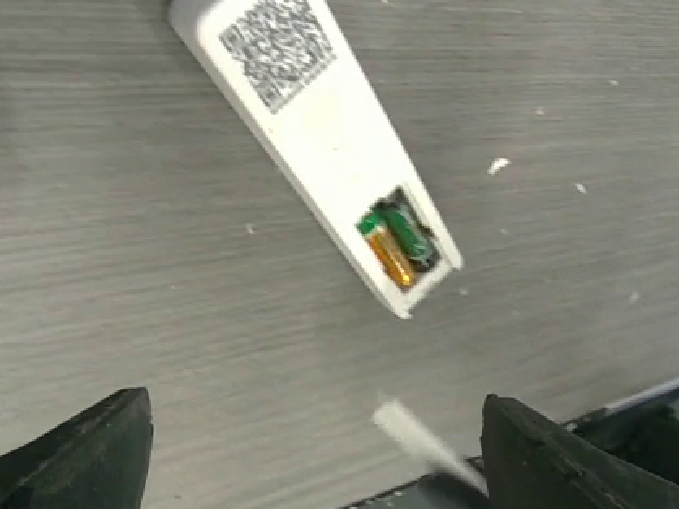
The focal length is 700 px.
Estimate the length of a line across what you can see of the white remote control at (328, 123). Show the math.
True span ≈ 3.7 cm
Endpoints: (277, 163), (373, 90)
Span in pixels = √((373 - 277)² + (163 - 90)²) = 121 px
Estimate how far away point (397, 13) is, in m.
0.228
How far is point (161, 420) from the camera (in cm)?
26.9
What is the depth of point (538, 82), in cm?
28.1
